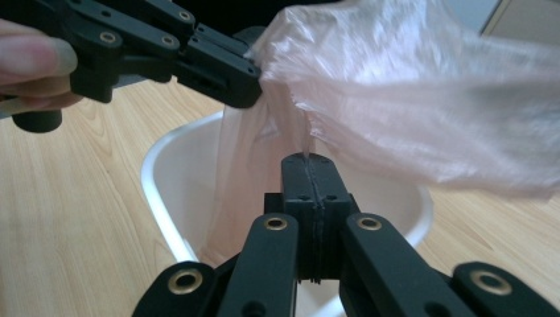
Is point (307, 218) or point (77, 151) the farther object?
point (77, 151)

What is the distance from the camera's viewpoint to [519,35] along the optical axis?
1.15 meters

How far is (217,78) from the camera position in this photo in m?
0.13

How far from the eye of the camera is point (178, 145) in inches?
6.65

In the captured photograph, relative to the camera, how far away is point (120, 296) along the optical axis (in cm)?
24.6

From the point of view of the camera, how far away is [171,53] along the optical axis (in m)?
0.12

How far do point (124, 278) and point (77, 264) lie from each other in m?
0.05

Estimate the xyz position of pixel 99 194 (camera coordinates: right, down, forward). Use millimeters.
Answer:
(-196, 39, 312)

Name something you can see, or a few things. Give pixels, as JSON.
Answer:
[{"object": "bin", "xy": [164, 178]}]

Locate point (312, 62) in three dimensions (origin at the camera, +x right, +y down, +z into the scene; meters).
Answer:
(0.014, -0.040, 0.120)

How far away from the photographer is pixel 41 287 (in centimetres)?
24.6

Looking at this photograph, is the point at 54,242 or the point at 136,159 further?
the point at 136,159

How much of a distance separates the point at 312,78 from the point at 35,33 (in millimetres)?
100

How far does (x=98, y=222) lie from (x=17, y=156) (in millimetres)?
151

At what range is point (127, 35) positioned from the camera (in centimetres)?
10.9

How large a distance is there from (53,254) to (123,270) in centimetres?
6.9

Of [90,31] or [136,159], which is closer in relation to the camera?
[90,31]

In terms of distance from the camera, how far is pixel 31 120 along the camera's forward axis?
0.543 feet
